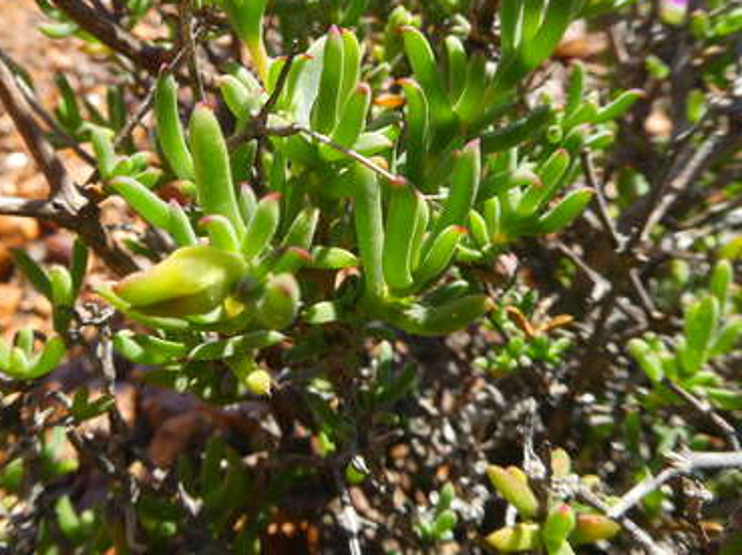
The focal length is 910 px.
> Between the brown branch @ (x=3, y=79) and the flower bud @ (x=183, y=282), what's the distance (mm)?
The distance from the brown branch @ (x=3, y=79) to the flower bud @ (x=183, y=282) is 87 mm.
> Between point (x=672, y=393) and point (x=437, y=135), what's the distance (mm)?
The distance from point (x=672, y=393) to point (x=437, y=135) is 79 mm.
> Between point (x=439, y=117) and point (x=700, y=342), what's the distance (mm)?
The distance from point (x=439, y=117) to point (x=700, y=342) is 74 mm.
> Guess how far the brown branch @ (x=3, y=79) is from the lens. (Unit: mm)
The camera is separated from the brown branch @ (x=3, y=79) by 185 mm.
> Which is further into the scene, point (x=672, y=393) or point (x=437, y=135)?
Seen from the camera, of point (x=672, y=393) and point (x=437, y=135) the further one is point (x=672, y=393).
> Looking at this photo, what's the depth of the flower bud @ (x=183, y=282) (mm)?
The camera depth at the flower bud @ (x=183, y=282) is 116 mm.
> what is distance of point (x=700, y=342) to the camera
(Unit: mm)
Point (x=700, y=342) appears at a camera distance of 179 mm.
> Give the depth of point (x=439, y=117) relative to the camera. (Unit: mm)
The distance from the camera to point (x=439, y=117) is 156 mm.
